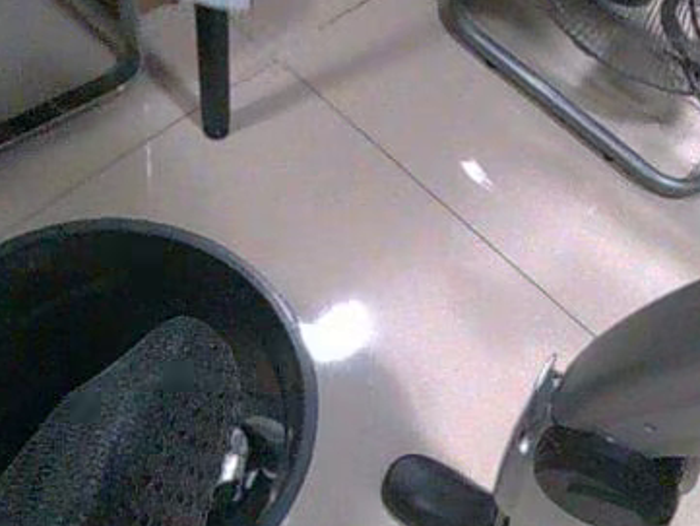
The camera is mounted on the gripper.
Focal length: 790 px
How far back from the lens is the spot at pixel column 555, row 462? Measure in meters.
0.423 meters
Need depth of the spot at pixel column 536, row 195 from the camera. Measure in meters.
0.928 meters
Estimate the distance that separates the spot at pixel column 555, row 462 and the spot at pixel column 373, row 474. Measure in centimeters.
34.1 centimeters
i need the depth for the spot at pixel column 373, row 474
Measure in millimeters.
740 millimeters
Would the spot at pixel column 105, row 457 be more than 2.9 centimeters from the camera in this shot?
Yes
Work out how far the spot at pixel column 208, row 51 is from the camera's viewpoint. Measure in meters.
0.790 meters
